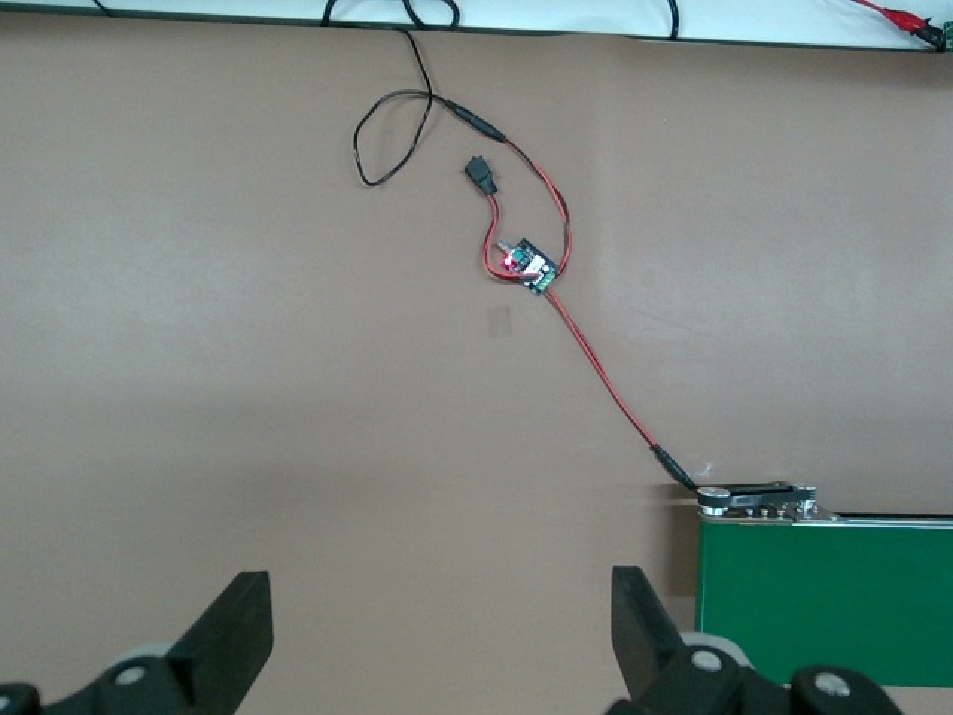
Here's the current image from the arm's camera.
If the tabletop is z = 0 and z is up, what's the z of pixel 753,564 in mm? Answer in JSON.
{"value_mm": 67}

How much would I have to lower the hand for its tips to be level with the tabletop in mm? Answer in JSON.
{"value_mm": 417}

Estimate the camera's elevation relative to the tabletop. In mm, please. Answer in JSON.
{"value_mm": 578}

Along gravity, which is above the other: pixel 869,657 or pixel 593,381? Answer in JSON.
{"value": "pixel 869,657"}

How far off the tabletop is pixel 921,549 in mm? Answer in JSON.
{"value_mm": 69}

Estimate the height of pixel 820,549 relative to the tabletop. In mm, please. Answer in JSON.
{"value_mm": 68}

